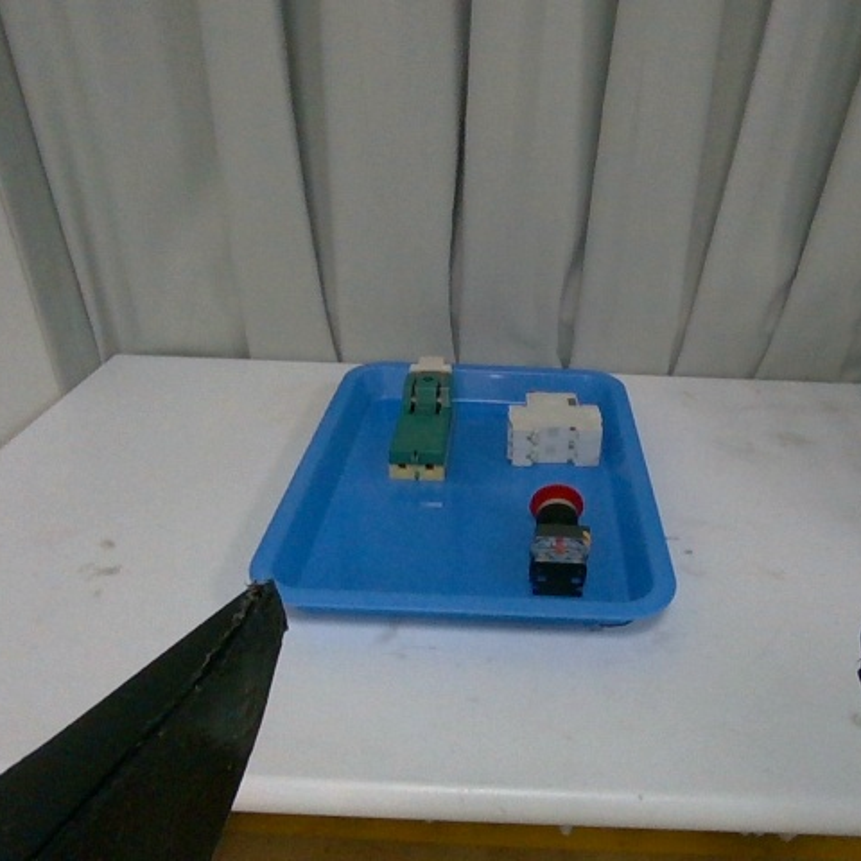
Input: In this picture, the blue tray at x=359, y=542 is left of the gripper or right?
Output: left
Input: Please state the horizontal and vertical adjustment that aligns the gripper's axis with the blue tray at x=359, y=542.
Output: left: 106mm and down: 251mm
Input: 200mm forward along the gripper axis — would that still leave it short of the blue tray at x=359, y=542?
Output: yes
